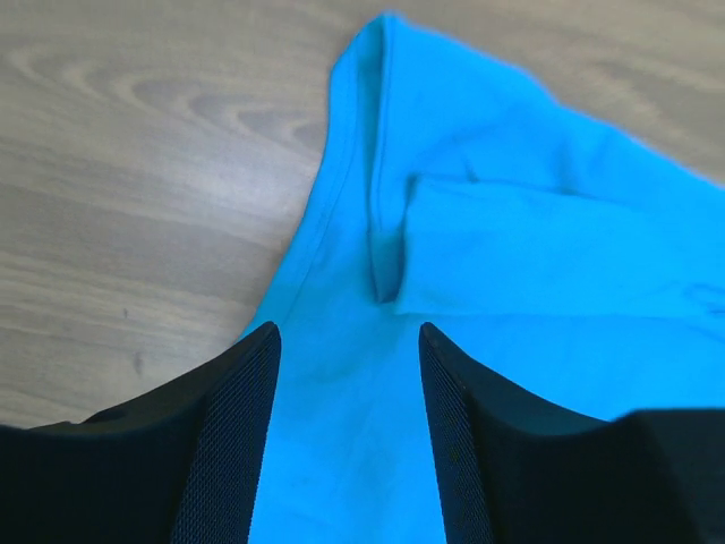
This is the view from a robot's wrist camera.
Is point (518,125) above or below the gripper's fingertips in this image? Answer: In the image, point (518,125) is above the gripper's fingertips.
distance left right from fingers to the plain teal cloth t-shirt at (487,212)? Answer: 70 mm right or so.
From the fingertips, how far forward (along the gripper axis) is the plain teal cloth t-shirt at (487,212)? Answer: Looks like 93 mm.
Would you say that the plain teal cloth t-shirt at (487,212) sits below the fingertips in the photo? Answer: No.
